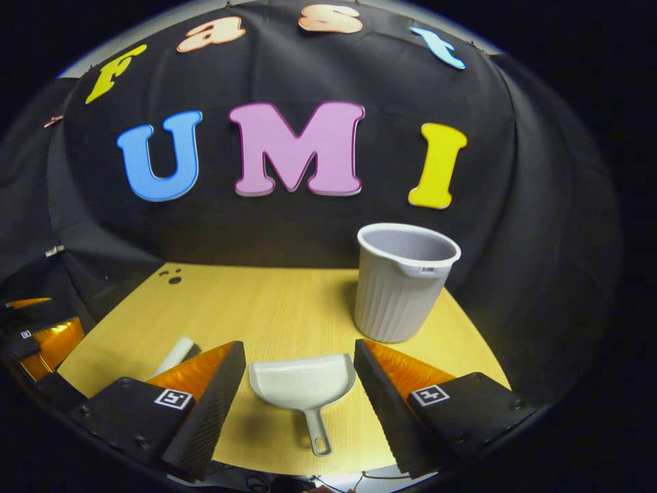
farthest of the desktop at (268, 307) and the garbage bin at (402, 284) = the desktop
farthest of the surface at (190, 203) and the surface at (209, 94) = the surface at (190, 203)
farthest of the surface at (391, 242) and the surface at (236, 335) = the surface at (391, 242)
farthest of the surface at (461, 361) and the surface at (314, 222) = the surface at (314, 222)
range the surface at (236, 335) to the desktop at (268, 307) = 115 millimetres
sensor-to-surface at (287, 267) distance = 639 millimetres
the surface at (461, 361) → the garbage bin at (402, 284) length = 263 millimetres
estimated 3D distance, the surface at (391, 242) to the surface at (287, 267) = 319 millimetres
